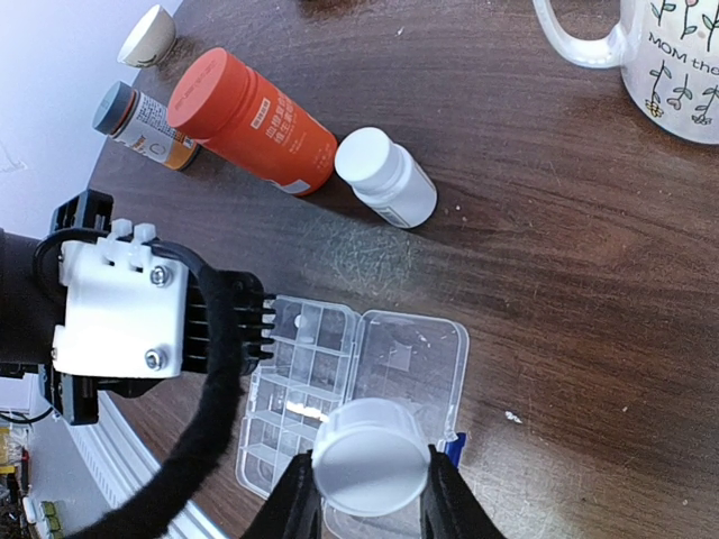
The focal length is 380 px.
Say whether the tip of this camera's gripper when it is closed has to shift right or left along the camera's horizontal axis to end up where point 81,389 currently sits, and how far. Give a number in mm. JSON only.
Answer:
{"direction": "left", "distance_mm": 120}

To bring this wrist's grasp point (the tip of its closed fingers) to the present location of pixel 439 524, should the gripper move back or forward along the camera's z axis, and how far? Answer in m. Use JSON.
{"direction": "back", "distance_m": 0.024}

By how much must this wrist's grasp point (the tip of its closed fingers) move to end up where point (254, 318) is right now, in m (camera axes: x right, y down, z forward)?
(-0.037, -0.038, 0.026)

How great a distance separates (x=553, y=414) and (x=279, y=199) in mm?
226

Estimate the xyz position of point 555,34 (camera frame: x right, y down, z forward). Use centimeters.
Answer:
(9.3, -11.4, 14.6)

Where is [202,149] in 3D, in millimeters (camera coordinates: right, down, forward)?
(-165, -119, 352)

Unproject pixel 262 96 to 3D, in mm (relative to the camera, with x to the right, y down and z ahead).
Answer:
(-56, -93, 188)

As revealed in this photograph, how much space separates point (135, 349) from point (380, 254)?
14.5cm

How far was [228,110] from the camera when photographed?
176mm

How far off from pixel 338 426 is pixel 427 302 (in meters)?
0.123

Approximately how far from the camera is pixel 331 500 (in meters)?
0.082

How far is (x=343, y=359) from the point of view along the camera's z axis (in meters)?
0.215

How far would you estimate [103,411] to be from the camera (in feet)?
1.158

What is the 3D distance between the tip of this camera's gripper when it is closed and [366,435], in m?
0.021

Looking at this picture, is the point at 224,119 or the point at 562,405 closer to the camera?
the point at 562,405

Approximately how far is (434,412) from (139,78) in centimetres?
72.3

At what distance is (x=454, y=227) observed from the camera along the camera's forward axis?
0.200m

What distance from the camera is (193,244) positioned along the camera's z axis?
12.56 inches

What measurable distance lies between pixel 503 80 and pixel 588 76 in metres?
0.053

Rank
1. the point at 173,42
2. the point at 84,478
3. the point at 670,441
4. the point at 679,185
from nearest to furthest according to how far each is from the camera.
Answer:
the point at 670,441
the point at 679,185
the point at 84,478
the point at 173,42

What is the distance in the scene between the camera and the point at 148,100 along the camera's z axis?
11.69 inches

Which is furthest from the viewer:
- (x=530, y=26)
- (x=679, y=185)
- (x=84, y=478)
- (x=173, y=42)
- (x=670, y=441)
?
(x=173, y=42)

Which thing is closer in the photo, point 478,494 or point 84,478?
point 478,494

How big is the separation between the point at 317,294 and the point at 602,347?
16.5cm

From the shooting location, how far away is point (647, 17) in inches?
3.92

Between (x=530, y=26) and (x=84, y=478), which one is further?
(x=84, y=478)

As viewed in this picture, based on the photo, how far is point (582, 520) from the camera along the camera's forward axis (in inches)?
5.15
